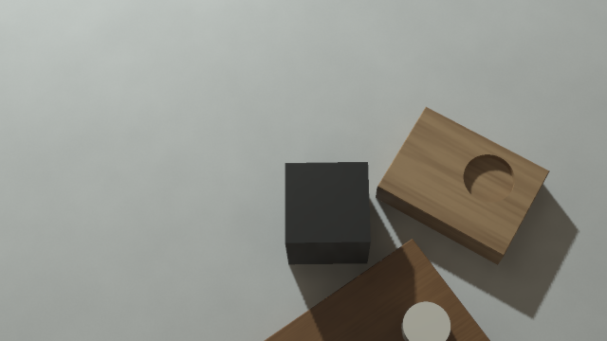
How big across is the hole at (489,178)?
3 centimetres
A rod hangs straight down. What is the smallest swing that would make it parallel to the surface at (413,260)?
90 degrees
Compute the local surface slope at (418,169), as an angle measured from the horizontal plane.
0 degrees
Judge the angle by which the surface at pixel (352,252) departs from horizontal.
90 degrees
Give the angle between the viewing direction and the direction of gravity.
21 degrees
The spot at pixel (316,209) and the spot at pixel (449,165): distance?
8 centimetres
